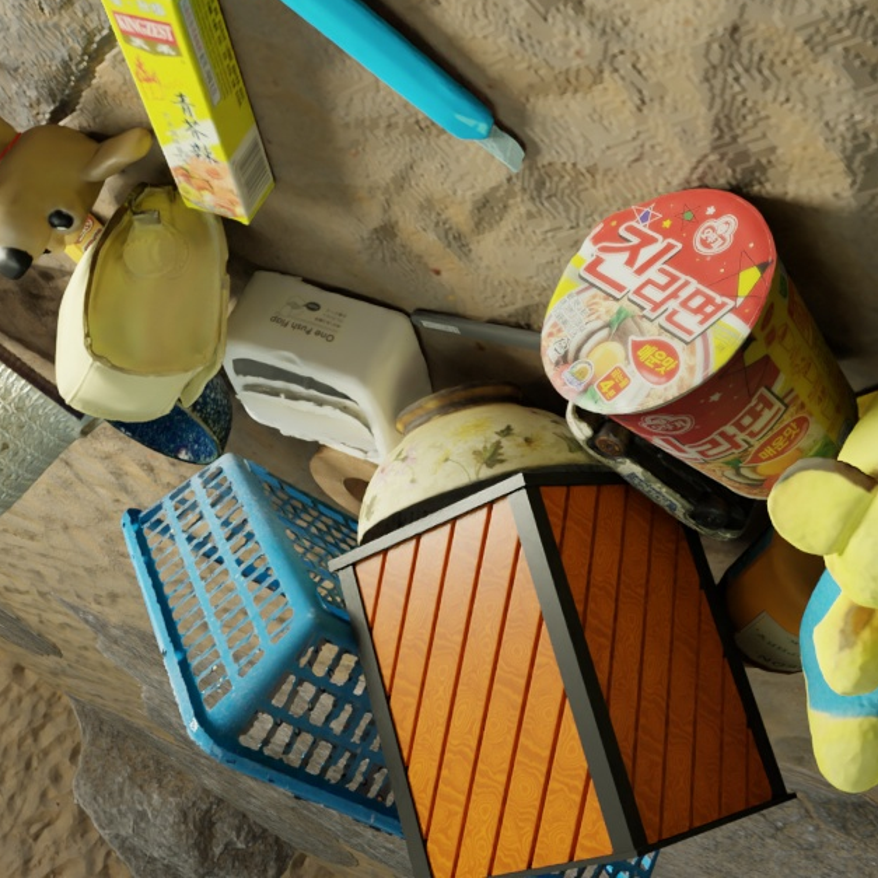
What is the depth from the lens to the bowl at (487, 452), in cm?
69.0
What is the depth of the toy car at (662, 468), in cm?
63.7
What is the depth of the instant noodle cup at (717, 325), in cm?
52.0
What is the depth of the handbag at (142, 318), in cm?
71.5
